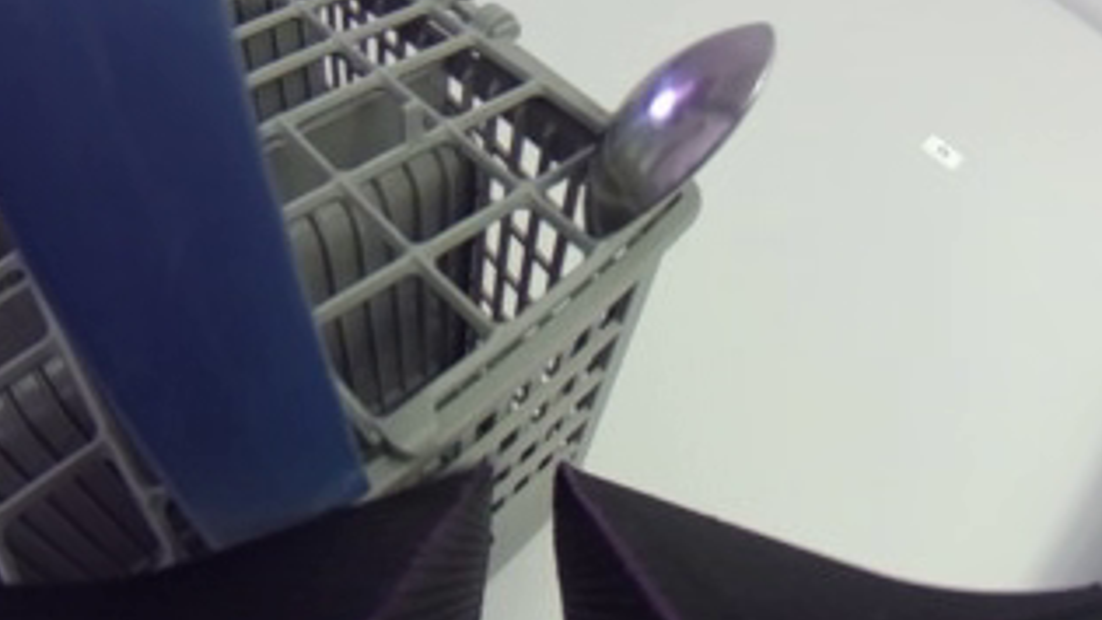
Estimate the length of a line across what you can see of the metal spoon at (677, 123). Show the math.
Real size ≈ 1.7 cm
Endpoints: (639, 89), (711, 154)
Apparent size = √((711 − 639)² + (154 − 89)²) = 97 px
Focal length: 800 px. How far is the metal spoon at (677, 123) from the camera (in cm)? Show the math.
Depth = focal length × real size ÷ apparent size = 800 × 1.7 ÷ 97 = 14.0 cm
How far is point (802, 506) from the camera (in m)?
0.213
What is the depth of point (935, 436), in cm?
23.1
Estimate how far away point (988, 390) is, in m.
0.243
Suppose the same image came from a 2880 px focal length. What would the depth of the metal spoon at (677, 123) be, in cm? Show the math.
Depth = focal length × real size ÷ apparent size = 2880 × 1.7 ÷ 97 = 50.5 cm
